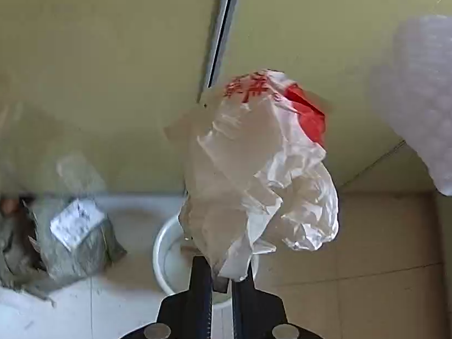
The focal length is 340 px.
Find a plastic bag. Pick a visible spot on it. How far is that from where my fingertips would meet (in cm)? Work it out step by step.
Where the fingertips would meet: pixel (223, 270), depth ≈ 13.1 cm
Plastic bag: pixel (260, 188), depth ≈ 10.9 cm
Ahead = object depth − fingertip depth = 10.9 − 13.1 = -2.2 cm
Right of the fingertips ≈ 1.2 cm
Down from the fingertips ≈ -3.3 cm
Distance = √(ahead² + right² + down²) = √((-2.2)² + 1.2² + (-3.3)²) = 4.1 cm
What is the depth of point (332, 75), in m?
0.329
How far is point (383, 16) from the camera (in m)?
0.243
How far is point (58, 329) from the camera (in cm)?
62.8
